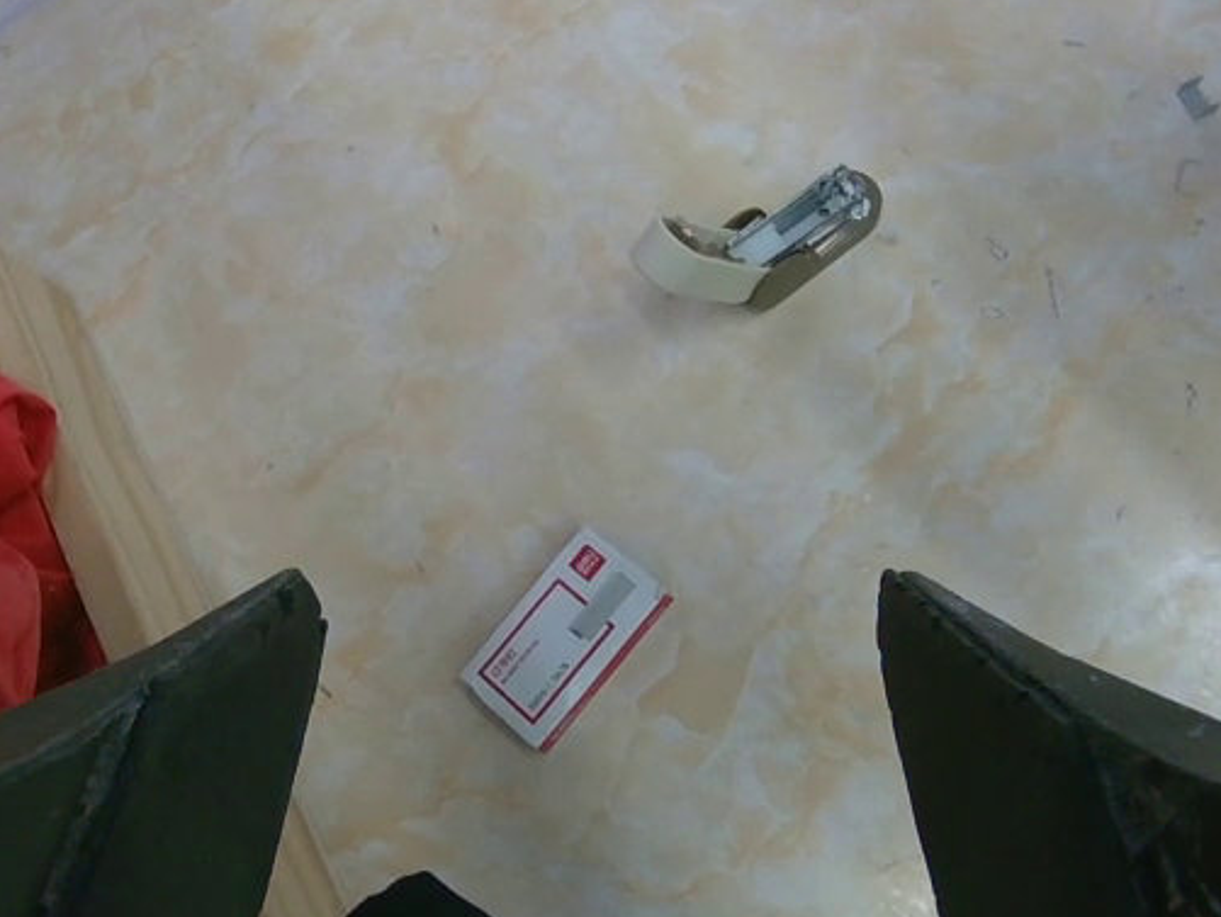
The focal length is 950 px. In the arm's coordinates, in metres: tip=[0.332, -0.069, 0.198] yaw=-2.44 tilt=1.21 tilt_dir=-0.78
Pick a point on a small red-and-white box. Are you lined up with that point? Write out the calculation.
Small red-and-white box: pixel (589, 609)
Spot straight below the gripper: (731, 705)
Gap right in the picture ≈ -0.045 m
Gap up in the picture ≈ 0.032 m
Picture right, in the arm's axes = (cos(yaw), sin(yaw)) = (cos(-2.44), sin(-2.44)) = (-0.764, -0.645)
Picture up, in the arm's axes = (-sin(yaw), cos(yaw)) = (0.645, -0.764)
Move = gap right × picture right + gap up × picture up = -0.045 × (-0.764, -0.645) + 0.032 × (0.645, -0.764) = (0.055, 0.005) m
Goal = tip + move = (0.332, -0.069) + (0.055, 0.005) = (0.387, -0.064) m
Length of the move = √(0.055² + 0.005²) = 0.055 m
Lined up (within 0.02 m)? 0.055 ≥ 0.02, so no
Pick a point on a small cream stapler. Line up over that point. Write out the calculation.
Small cream stapler: pixel (752, 261)
Spot straight below the gripper: (731, 705)
Gap right in the picture ≈ 0.017 m
Gap up in the picture ≈ 0.150 m
Picture right, in the arm's axes = (cos(yaw), sin(yaw)) = (cos(-2.44), sin(-2.44)) = (-0.764, -0.645)
Picture up, in the arm's axes = (-sin(yaw), cos(yaw)) = (0.645, -0.764)
Move = gap right × picture right + gap up × picture up = 0.017 × (-0.764, -0.645) + 0.150 × (0.645, -0.764) = (0.084, -0.126) m
Goal = tip + move = (0.332, -0.069) + (0.084, -0.126) = (0.416, -0.195) m
Length of the move = √(0.084² + (-0.126)²) = 0.151 m
Lined up before moving (within 0.02 m)? 0.151 ≥ 0.02, so no
